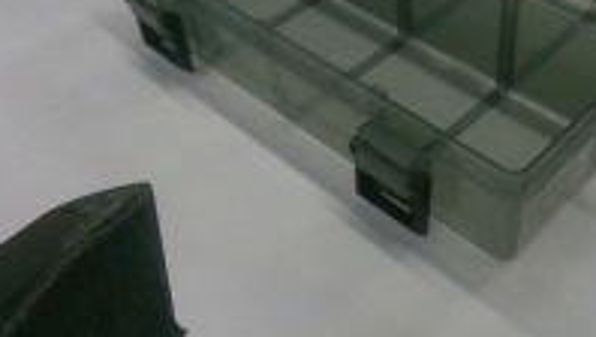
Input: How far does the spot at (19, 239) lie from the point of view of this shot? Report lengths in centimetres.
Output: 8.0 cm
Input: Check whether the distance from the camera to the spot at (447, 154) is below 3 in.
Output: Nope
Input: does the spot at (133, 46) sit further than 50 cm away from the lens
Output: Nope
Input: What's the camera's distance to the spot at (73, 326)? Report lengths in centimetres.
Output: 7.3 cm
